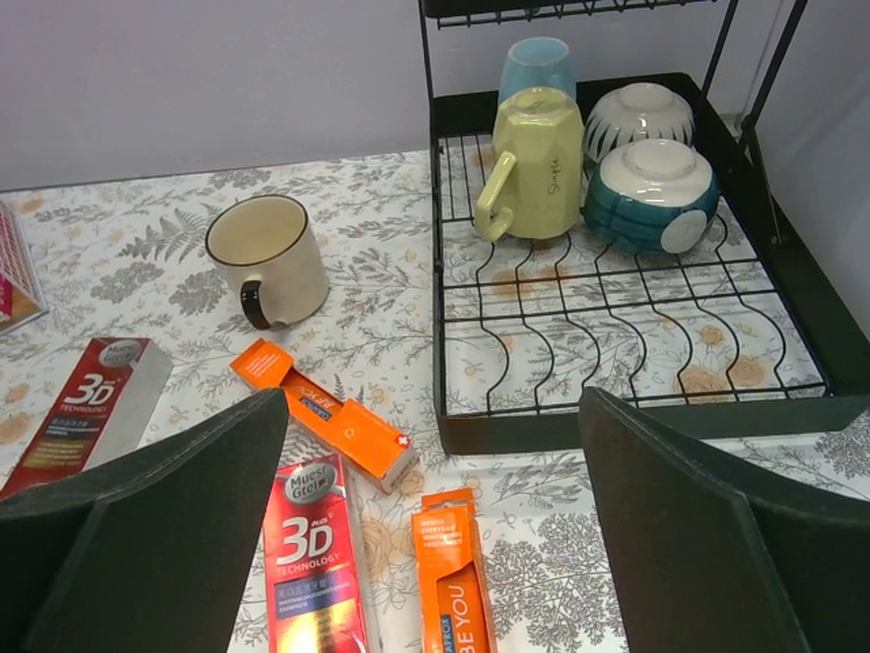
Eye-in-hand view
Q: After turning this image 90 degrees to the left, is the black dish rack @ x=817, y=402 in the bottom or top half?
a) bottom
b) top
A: b) top
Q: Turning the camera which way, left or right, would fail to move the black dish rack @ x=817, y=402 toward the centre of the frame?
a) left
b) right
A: a) left
